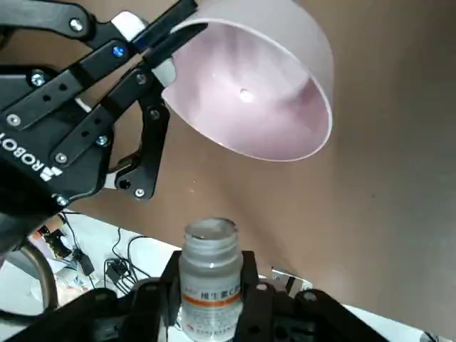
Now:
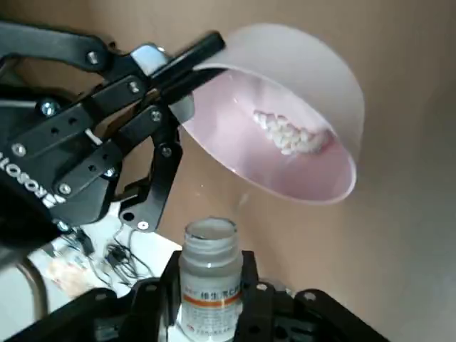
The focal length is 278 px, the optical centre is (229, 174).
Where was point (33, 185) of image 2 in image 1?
[30, 159]
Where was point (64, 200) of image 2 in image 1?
[61, 172]
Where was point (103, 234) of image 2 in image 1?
[101, 250]
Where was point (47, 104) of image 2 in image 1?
[37, 75]
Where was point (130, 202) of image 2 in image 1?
[125, 171]
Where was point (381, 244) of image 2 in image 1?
[374, 213]
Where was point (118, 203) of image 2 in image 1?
[113, 174]
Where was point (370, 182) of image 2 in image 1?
[355, 153]
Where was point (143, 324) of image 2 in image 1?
on the gripper
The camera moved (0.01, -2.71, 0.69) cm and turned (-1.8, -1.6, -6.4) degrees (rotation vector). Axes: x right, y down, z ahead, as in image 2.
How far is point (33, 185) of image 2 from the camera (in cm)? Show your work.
Same point in image 1: (30, 159)
Lens distortion: small
Corrected for the turn = (30, 159) rotated by (1.8, 1.6, 6.4) degrees = (44, 129)
Parallax in y = 129 − 185 = -56 px
Pixels from centre = 129 − 174 = -45 px
Depth = (focal length × move down − pixels from centre × move ahead) / parallax = (278 × (-2.71) − (-45) × 0.69) / (-56) = (-753.38 − (-31.05)) / (-56) = -722.33 / (-56) = 12.9 cm
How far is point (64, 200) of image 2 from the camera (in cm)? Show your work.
Same point in image 1: (61, 172)
Lens distortion: small
Corrected for the turn = (61, 172) rotated by (1.8, 1.6, 6.4) degrees = (73, 145)
Parallax in y = 145 − 200 = -55 px
Pixels from centre = 145 − 174 = -29 px
Depth = (focal length × move down − pixels from centre × move ahead) / parallax = (278 × (-2.71) − (-29) × 0.69) / (-55) = (-753.38 − (-20.01)) / (-55) = -733.37 / (-55) = 13.3 cm
